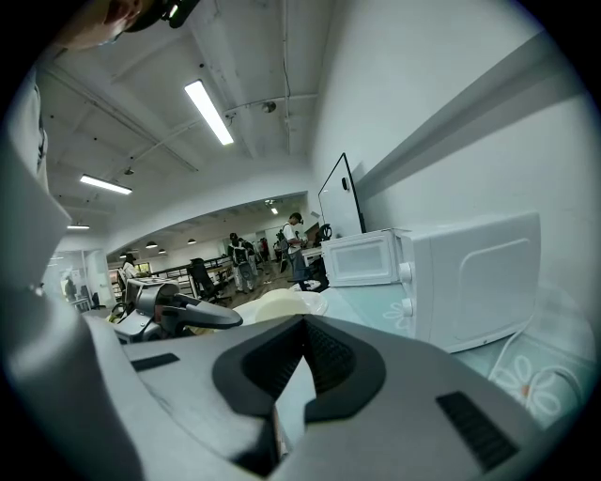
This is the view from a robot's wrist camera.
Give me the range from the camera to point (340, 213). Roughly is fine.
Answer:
Roughly 157cm.
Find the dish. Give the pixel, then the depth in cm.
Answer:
(281, 305), 19cm
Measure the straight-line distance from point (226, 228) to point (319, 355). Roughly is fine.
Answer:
That's roughly 490cm.
